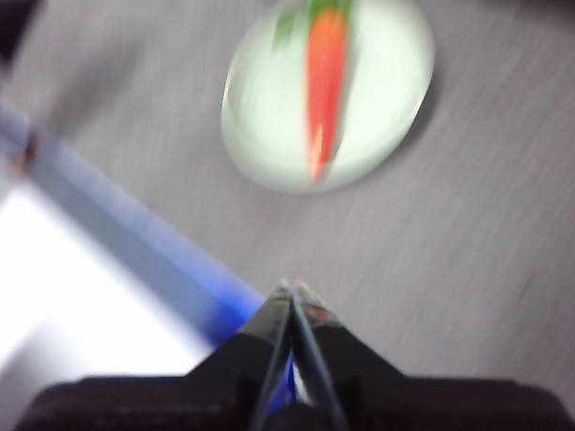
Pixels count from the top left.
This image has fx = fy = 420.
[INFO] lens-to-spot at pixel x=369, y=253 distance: 36 cm.
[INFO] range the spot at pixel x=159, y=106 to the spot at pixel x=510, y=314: 42 cm.
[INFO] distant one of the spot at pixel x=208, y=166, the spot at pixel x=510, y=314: The spot at pixel x=208, y=166.
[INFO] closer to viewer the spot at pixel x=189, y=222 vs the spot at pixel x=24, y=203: The spot at pixel x=189, y=222.
